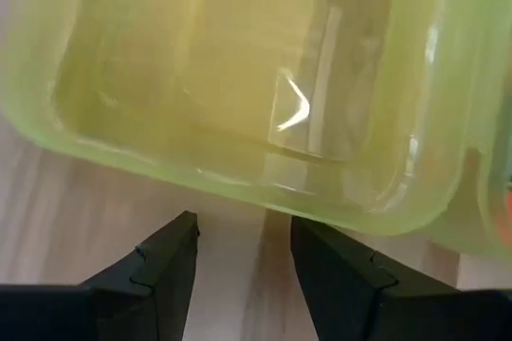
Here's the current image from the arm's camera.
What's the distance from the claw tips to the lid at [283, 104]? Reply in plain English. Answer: The Euclidean distance from the gripper fingertips to the lid at [283, 104] is 48 millimetres.
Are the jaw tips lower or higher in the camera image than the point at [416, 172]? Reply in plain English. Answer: In the camera image, the jaw tips appear lower than the point at [416, 172].
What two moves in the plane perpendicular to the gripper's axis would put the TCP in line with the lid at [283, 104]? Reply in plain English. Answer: In the gripper frame, pointing the fingers straight at the lid at [283, 104] calls for a shift of 13 millimetres right and 40 millimetres up.
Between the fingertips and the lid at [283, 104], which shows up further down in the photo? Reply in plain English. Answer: In the photo, the fingertips appear further down.
